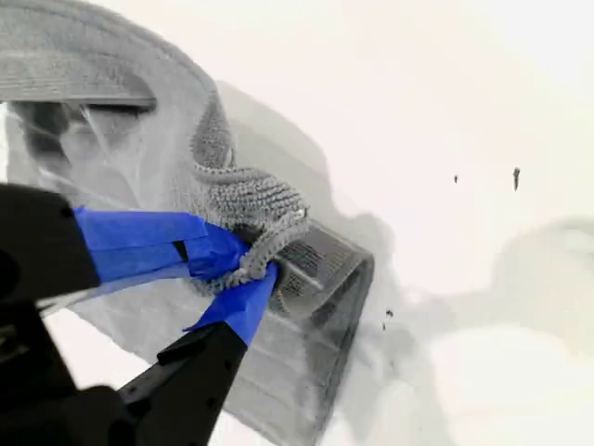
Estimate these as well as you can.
greater camera distance (pixel <574, 136>, pixel <438, 391>):
pixel <438, 391>
pixel <489, 94> camera range (m):
0.164
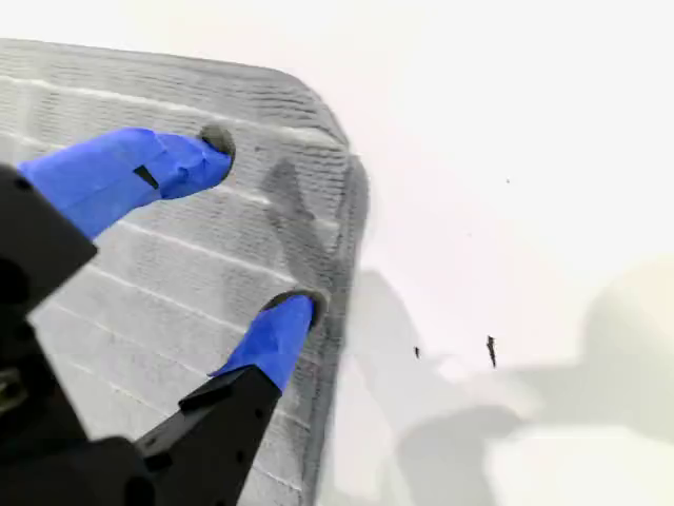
pixel <403, 373> camera range (m):
0.145
